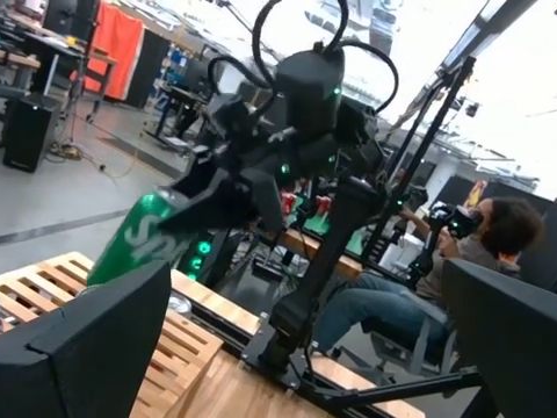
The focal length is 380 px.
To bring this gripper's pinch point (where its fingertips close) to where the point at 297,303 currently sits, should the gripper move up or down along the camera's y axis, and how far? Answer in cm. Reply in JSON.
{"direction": "down", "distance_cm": 16.0}

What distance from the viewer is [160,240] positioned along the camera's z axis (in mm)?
342

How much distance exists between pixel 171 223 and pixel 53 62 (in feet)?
13.59

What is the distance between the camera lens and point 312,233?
1.81 meters

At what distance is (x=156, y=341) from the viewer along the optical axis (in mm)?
95

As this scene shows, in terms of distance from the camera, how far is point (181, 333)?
47.8cm

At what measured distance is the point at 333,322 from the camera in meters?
2.02

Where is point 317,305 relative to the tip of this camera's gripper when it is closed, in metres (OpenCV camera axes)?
(0.066, 0.167, 0.616)

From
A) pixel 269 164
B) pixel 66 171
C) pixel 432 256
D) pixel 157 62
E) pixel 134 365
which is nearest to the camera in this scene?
pixel 134 365

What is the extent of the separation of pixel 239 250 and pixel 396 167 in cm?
126.8

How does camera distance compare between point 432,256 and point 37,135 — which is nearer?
point 432,256

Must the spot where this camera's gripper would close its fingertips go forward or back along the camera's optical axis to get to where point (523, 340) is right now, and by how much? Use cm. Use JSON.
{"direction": "back", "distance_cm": 3.3}

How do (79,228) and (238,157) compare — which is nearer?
(238,157)

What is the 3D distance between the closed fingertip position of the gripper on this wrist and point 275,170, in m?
0.28

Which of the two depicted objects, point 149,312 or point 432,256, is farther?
point 432,256

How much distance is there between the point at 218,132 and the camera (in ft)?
1.23

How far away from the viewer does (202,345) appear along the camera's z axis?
1.567 ft

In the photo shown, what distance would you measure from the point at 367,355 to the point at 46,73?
3796 millimetres

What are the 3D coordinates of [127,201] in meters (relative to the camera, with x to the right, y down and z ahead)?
(-1.397, -0.069, 3.447)

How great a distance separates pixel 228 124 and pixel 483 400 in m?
0.65

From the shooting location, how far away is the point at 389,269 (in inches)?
82.03

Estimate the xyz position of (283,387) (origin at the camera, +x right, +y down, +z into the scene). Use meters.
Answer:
(0.010, 0.347, 0.726)

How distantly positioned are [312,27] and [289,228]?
155.55 inches

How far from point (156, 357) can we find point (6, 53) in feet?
11.97

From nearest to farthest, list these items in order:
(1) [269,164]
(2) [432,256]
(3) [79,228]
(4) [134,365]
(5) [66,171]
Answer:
(4) [134,365] → (1) [269,164] → (2) [432,256] → (3) [79,228] → (5) [66,171]

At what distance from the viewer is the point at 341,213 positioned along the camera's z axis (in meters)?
0.66

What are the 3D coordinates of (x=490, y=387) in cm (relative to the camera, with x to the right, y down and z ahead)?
(5.0, 4.2, 8.8)
